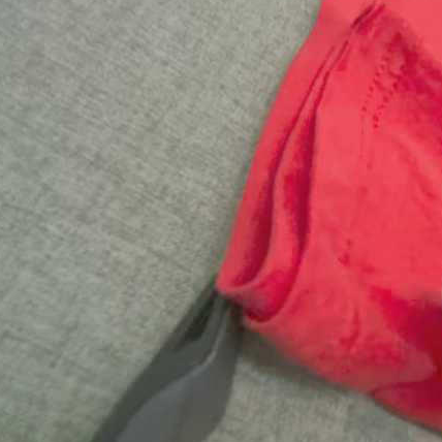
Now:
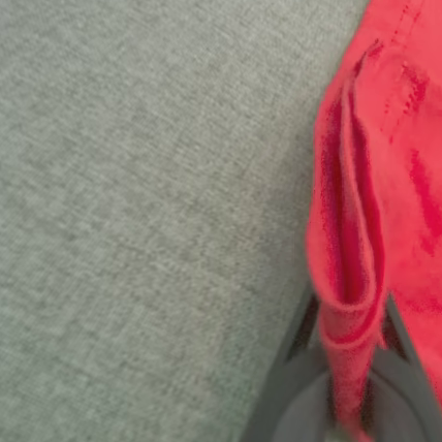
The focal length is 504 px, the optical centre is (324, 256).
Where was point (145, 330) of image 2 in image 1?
[32, 298]
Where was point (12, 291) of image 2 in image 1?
out of view
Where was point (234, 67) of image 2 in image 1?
[152, 11]
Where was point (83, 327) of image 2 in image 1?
out of view
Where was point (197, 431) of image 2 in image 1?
[90, 405]
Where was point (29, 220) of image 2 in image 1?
out of view
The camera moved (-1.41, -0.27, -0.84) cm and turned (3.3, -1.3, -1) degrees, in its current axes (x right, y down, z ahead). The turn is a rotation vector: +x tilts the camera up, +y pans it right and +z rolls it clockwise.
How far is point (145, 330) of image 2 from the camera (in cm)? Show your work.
Match in image 1: (32, 298)
Lens distortion: small
Corrected for the turn = (32, 298) rotated by (-3.3, 1.3, 1) degrees = (44, 322)
Parallax in x = 44 - 145 = -101 px
Pixels from centre = 44 - 324 = -280 px
Depth = (focal length * move right - pixels from centre * move ahead) / parallax = (504 * (-1.41) - (-280) * (-0.84)) / (-101) = (-710.64 - 235.2) / (-101) = -945.84 / (-101) = 9.4 cm
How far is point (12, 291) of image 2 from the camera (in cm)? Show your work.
Match in image 1: out of view, so can't triangulate
Depth ~ 8.6 cm
